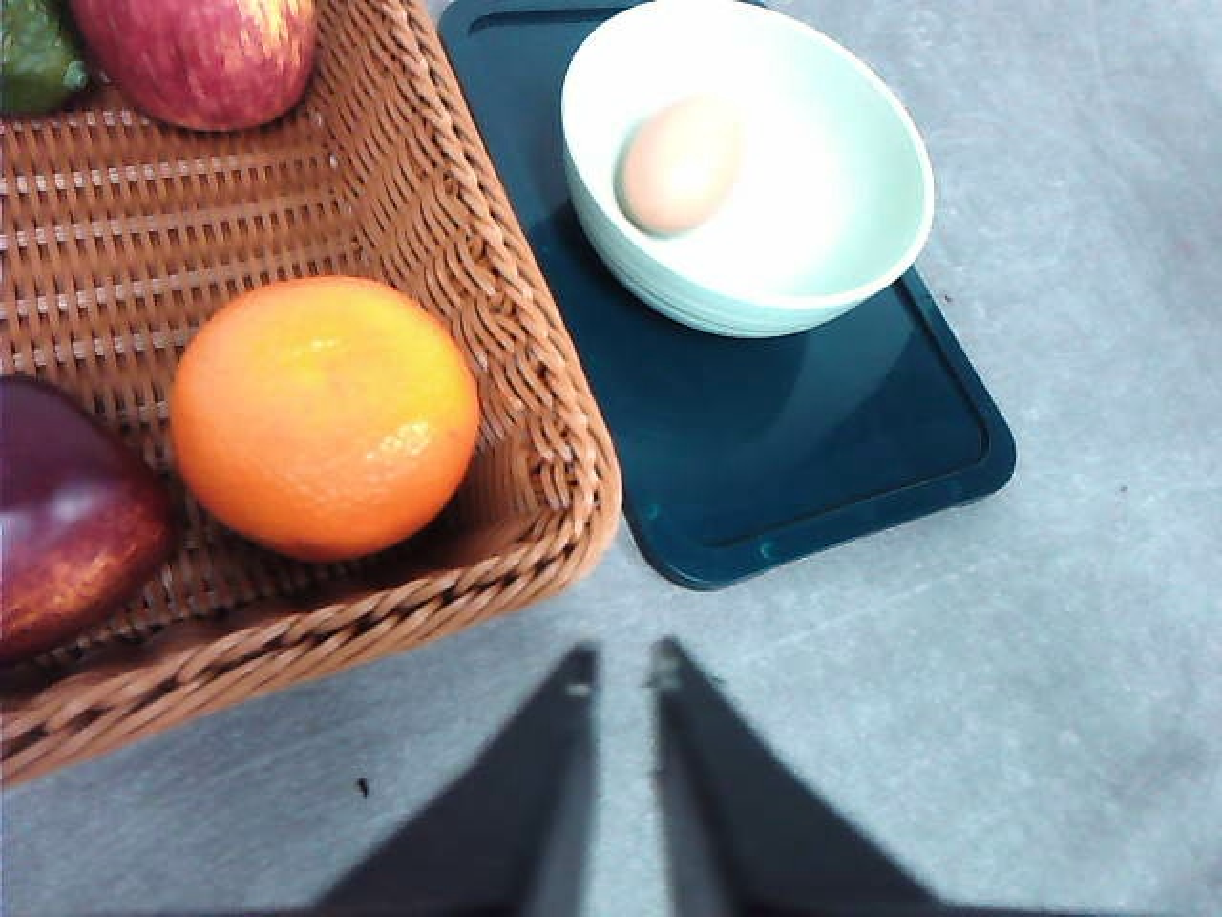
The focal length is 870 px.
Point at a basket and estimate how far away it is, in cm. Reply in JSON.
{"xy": [142, 224], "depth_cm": 28.1}
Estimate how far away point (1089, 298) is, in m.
0.409
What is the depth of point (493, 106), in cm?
35.5
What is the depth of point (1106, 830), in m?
0.298
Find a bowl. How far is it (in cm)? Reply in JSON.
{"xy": [825, 218], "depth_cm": 34.8}
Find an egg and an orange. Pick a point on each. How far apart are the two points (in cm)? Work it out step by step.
Egg: at (680, 161), depth ≈ 33.6 cm
Orange: at (325, 405), depth ≈ 20.7 cm
Gap in the image plane ≈ 13.7 cm
Depth gap = 33.6 − 20.7 = 12.9 cm
Straight-line distance = √(gap in the image plane² + depth gap²) = √(13.7² + 12.9²) = 18.8 cm
